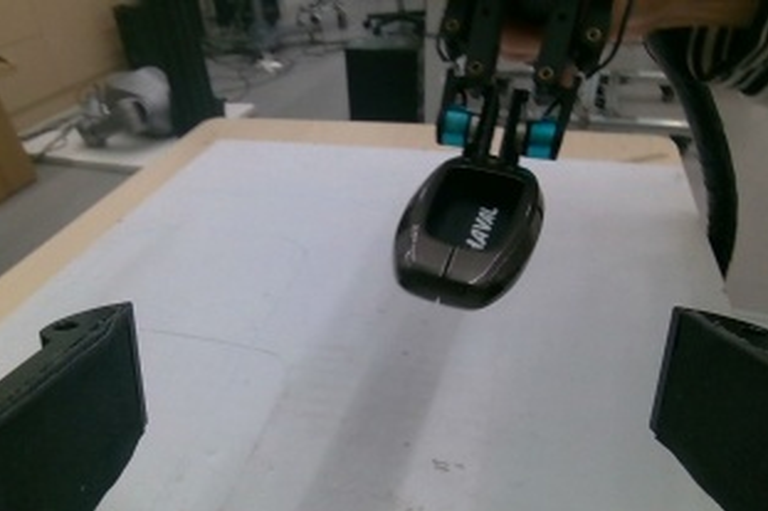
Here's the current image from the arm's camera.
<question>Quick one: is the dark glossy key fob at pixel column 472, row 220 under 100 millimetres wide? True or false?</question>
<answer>true</answer>
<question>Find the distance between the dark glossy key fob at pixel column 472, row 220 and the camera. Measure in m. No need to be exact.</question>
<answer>0.21 metres</answer>
